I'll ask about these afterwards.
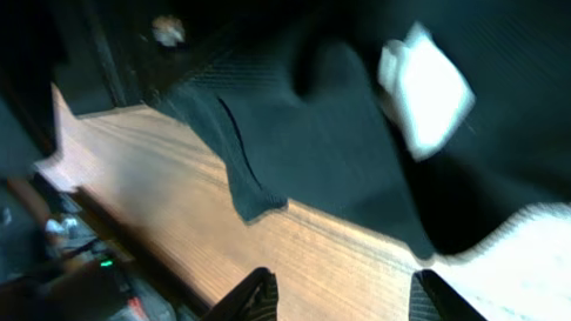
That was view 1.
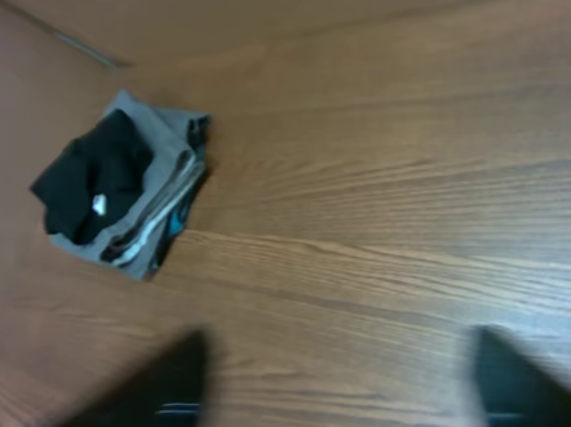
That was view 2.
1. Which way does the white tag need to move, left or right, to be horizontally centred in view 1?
left
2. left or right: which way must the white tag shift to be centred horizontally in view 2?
right
